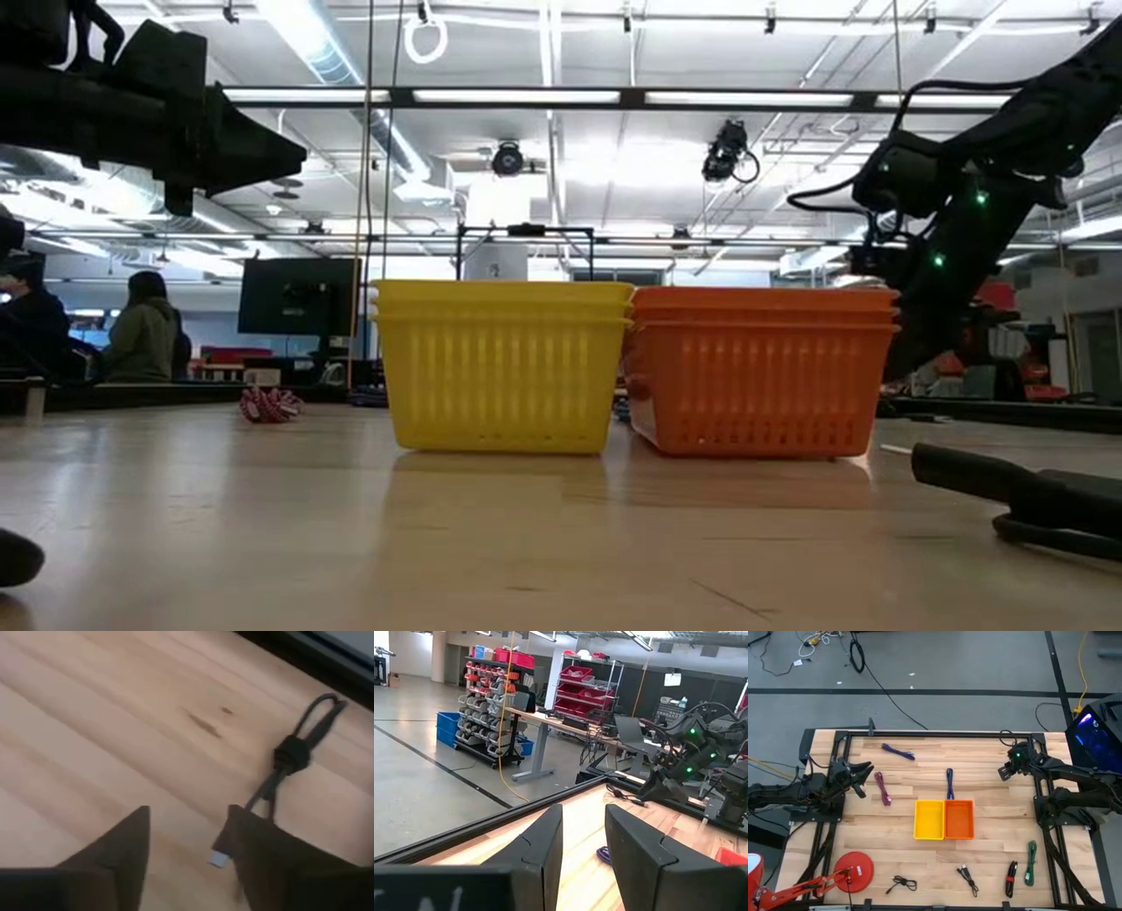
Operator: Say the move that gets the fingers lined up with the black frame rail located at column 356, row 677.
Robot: 4.9 inches right, 2.2 inches up
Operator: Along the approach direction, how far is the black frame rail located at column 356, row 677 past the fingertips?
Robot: approx. 3.7 inches
